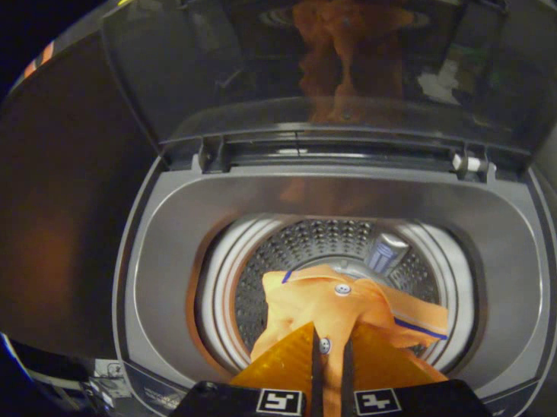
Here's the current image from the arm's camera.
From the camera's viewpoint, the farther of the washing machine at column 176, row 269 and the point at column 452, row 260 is the washing machine at column 176, row 269.
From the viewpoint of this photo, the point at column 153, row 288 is 18.9 cm away.
